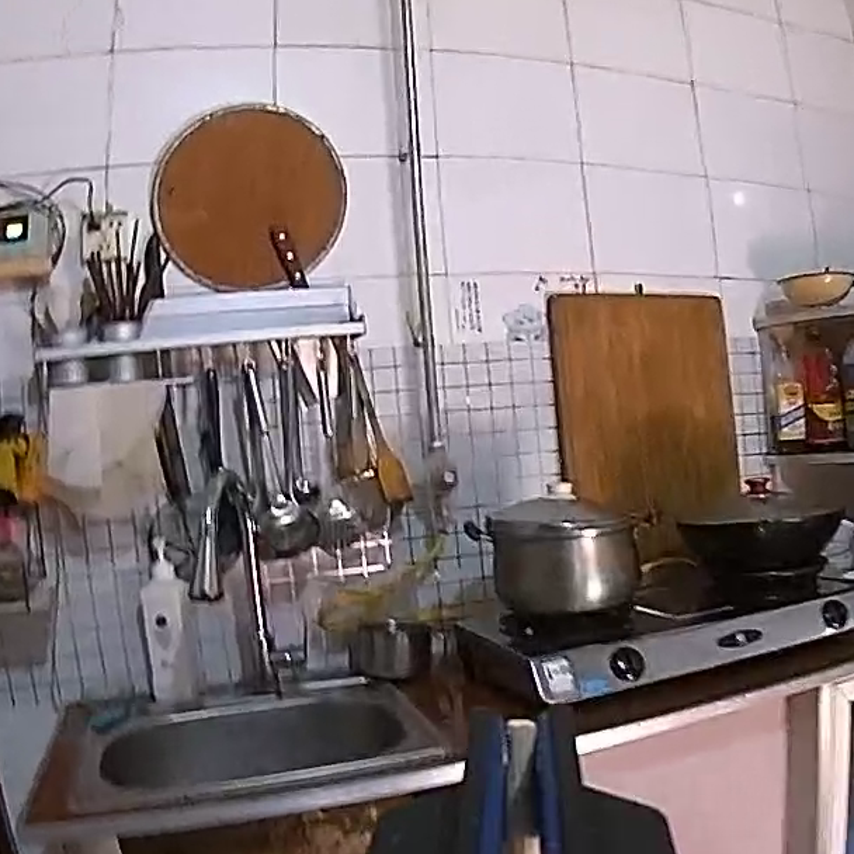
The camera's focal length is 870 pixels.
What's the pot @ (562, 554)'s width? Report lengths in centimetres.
About 24 cm across.
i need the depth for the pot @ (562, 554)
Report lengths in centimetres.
I'd estimate 134 cm.
